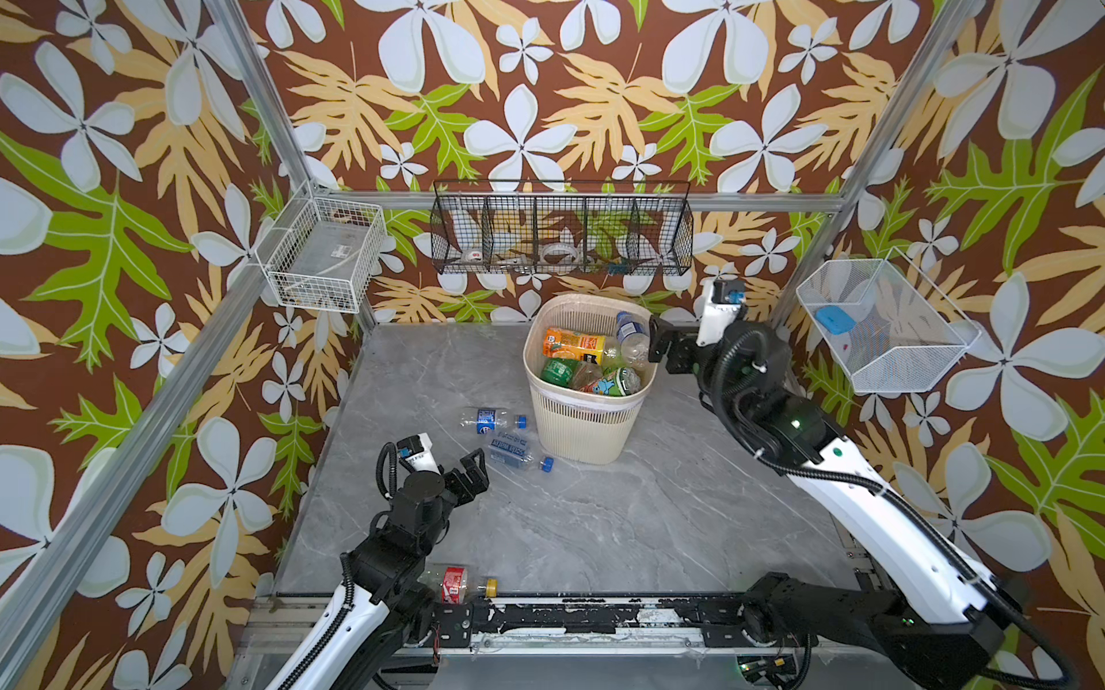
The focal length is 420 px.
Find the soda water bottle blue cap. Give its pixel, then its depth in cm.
(510, 449), 92.0 cm
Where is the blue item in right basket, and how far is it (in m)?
(838, 321), 0.875 m
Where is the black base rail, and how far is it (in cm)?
(736, 618), 75.8 cm
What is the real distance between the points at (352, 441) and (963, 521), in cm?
118.2
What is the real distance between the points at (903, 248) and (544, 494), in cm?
85.3
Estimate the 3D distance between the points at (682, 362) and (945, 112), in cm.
66.0
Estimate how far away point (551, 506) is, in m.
0.897
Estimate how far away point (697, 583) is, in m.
0.809
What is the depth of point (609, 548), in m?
0.845
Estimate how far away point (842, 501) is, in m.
0.440
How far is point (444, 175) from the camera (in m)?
0.913
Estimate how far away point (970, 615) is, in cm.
37.8
